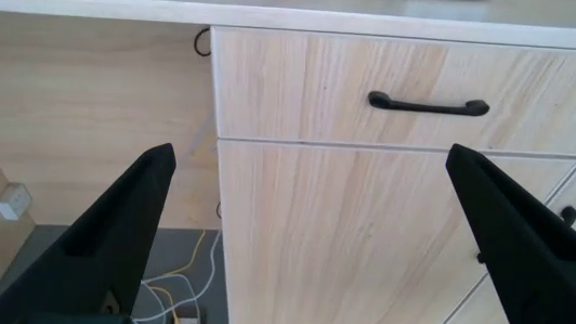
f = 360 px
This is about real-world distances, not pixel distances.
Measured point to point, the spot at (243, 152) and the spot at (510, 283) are 33.5 cm apart.
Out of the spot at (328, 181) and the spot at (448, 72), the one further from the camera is the spot at (328, 181).
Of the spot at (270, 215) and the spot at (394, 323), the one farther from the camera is the spot at (394, 323).
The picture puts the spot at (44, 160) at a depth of 108.8 cm.
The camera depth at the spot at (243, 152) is 40.9 cm.
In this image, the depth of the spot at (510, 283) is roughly 9.5 cm.
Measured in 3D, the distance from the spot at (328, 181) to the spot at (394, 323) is 45.3 cm.
